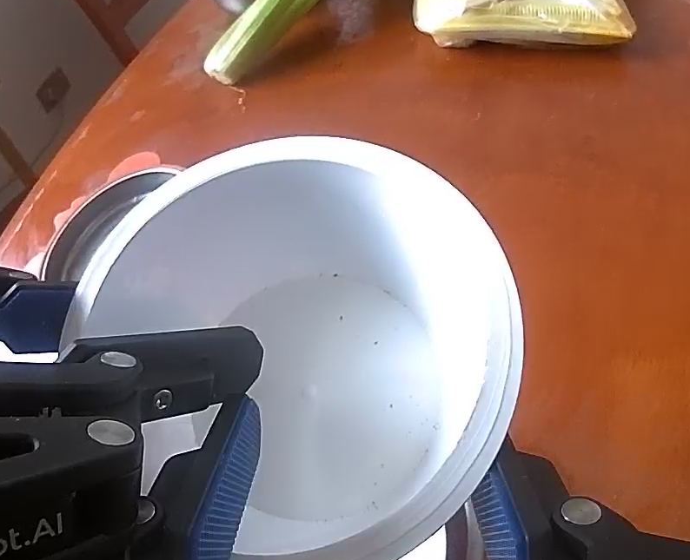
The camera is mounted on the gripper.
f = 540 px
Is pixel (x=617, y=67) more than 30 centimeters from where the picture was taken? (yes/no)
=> yes
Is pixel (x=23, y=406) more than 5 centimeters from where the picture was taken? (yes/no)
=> yes
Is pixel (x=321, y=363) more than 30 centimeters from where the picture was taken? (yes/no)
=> no
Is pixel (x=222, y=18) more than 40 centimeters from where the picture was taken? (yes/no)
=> yes
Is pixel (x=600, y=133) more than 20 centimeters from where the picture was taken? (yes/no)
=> yes
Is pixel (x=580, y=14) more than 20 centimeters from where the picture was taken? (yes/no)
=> yes
